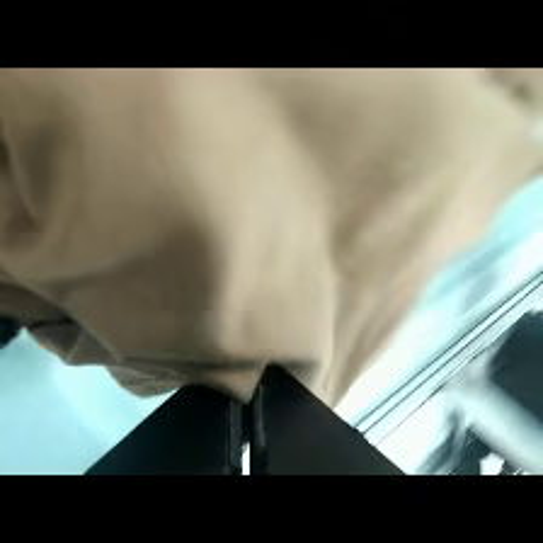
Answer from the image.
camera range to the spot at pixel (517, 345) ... 19.8 inches
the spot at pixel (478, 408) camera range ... 19.4 inches
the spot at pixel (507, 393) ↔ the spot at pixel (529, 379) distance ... 0.9 inches
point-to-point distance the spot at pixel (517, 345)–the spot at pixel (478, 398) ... 2.2 inches
